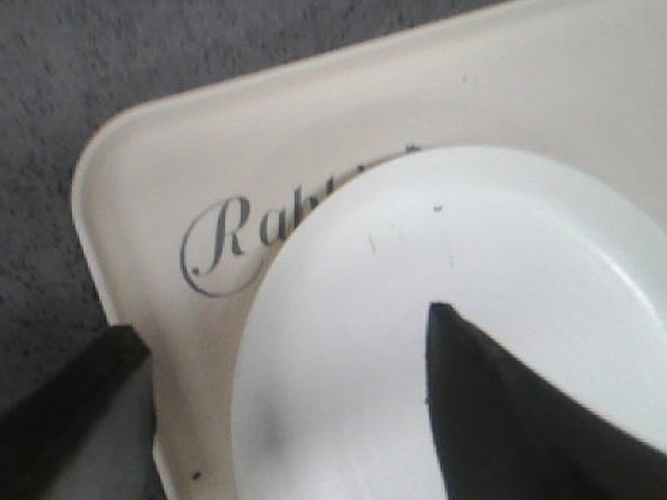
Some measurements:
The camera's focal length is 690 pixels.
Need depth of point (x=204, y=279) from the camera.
It's roughly 235 millimeters from the lens.

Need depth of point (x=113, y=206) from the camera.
It's roughly 231 millimeters from the lens.

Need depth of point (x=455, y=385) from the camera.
It's roughly 116 millimeters from the lens.

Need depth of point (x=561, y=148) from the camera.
It's roughly 285 millimeters from the lens.

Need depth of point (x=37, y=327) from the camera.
It's roughly 219 millimeters from the lens.

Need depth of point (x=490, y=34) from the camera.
It's roughly 283 millimeters from the lens.

